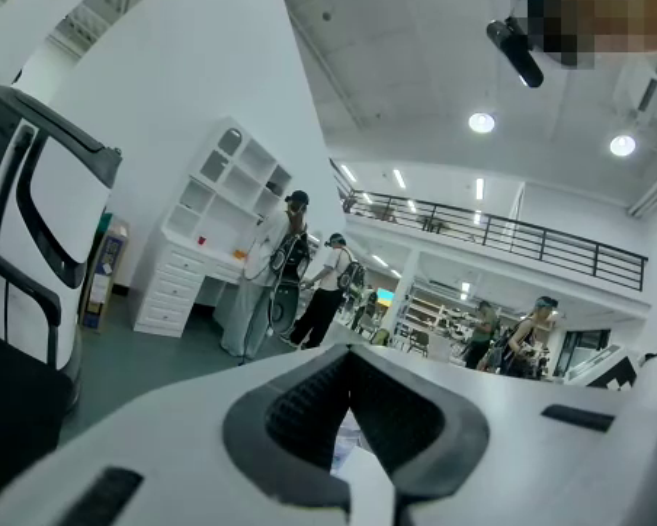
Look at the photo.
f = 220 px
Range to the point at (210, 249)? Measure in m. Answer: It's about 1.974m away.
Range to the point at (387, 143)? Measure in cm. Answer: That's 564.5cm.
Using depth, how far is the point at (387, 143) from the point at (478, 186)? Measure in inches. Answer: The distance is about 114.0in.
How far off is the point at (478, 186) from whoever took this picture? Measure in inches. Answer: About 192.9in.
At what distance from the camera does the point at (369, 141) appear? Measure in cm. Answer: About 594.6cm from the camera.
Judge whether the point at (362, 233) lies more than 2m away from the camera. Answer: Yep.
